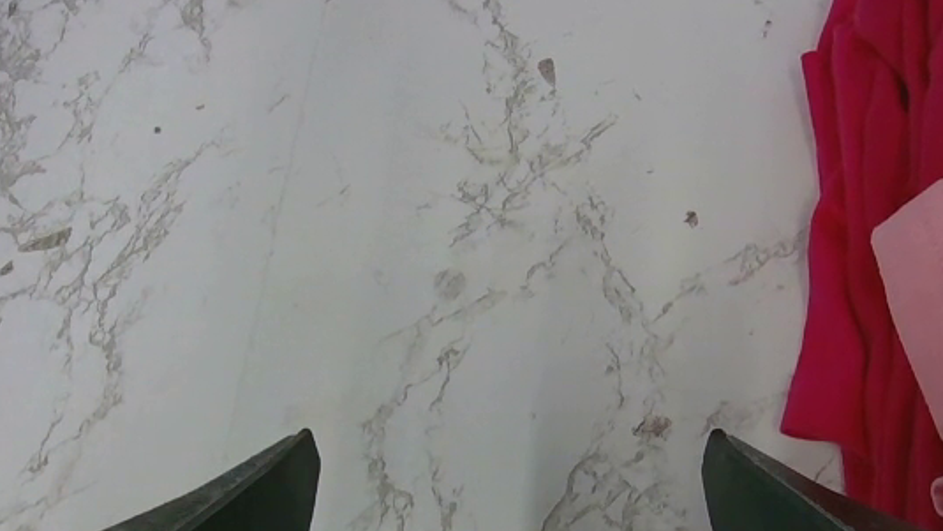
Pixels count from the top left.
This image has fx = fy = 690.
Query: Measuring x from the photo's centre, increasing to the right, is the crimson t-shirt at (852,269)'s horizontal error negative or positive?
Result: positive
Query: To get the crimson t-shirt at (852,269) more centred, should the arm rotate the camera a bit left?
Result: no
